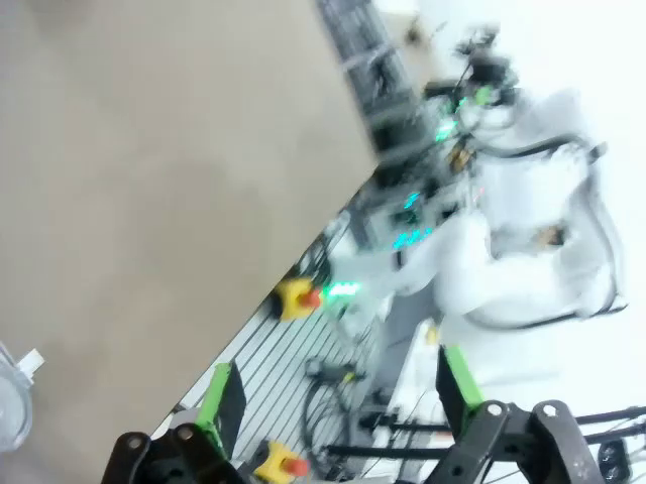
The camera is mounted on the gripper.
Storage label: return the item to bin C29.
how far is the surface at 580,23 from the bare worktop at 152,151 in real life
Give it in centimetres. Return JSON.

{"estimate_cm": 409.4}

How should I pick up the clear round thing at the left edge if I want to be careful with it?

Grip it gently by its rim and keep it level, in case it's fragile or has something in it.

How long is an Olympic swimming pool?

An Olympic swimming pool is 50 metres long.

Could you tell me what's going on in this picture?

A gripper with black and green fingers is held over what looks like a robotics workspace, with a wide, plain beige surface on one side. On the other side there are blurry white robot parts, cables, glowing lights and yellow boxes with red buttons. A round, clear object peeks in at the left edge.

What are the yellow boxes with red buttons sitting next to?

They are next to the edge of the beige surface, by a pale area with parallel grooves.

I want to know how far the bare worktop at 152,151 is from the camera. Give it in centimetres. Return JSON.

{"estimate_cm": 41.6}

Compute the depth of the surface at 106,192 in camera coordinates. Give it in centimetres. Return JSON.

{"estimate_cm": 35.9}

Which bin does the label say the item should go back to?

Bin C29

